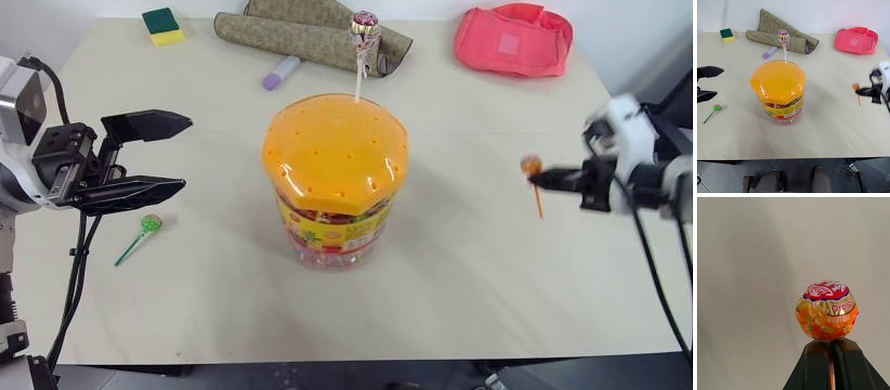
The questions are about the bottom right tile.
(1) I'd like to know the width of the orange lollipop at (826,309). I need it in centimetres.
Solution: 2.6
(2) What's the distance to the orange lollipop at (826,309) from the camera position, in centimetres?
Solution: 8.7
